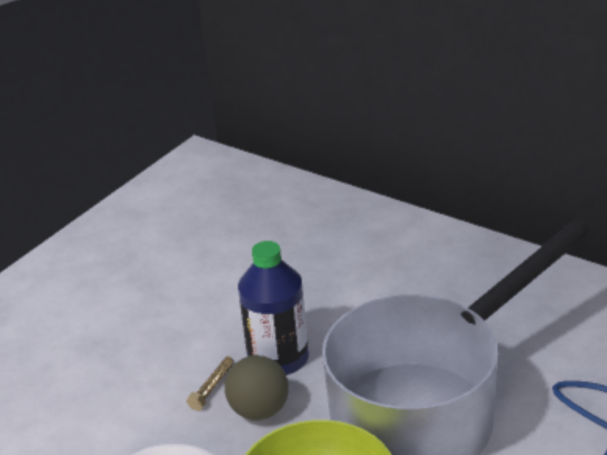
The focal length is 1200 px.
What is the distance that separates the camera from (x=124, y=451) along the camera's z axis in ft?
4.004

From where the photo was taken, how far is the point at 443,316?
1244 millimetres

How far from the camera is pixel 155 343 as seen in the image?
135.8 cm

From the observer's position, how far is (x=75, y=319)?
140.3 cm

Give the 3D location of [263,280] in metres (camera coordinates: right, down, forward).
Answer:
(-0.041, 0.055, 1.240)

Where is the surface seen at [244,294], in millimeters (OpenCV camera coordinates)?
(-61, 70, 1250)

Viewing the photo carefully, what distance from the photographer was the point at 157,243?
152.0 centimetres

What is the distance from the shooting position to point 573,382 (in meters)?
1.248

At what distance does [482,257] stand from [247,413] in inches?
15.27

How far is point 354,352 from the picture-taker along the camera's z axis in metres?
1.257

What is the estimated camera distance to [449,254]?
4.776 feet

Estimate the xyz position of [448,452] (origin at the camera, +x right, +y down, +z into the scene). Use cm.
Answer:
(13.8, 21.5, 114.9)

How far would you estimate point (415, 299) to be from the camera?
4.080 feet
